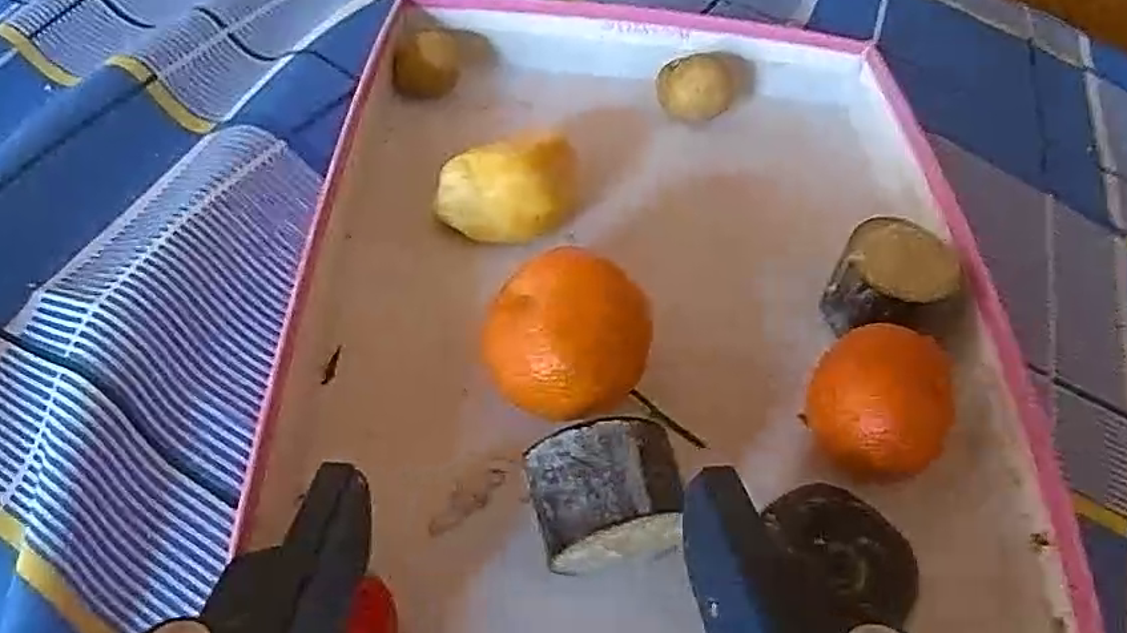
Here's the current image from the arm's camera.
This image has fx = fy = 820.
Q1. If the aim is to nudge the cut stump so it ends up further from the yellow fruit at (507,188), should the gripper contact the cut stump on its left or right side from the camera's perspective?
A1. Left.

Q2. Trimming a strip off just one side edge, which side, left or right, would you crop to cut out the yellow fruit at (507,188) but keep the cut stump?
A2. Left.

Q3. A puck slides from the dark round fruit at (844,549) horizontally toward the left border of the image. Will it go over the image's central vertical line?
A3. Yes.

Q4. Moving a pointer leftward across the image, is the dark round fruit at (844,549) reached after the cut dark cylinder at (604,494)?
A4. No.

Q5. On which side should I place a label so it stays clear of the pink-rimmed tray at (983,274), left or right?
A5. Left.

